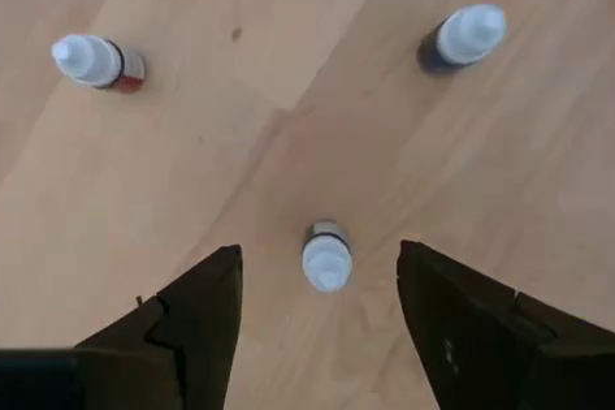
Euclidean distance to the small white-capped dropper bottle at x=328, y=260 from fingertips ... 3.9 centimeters.
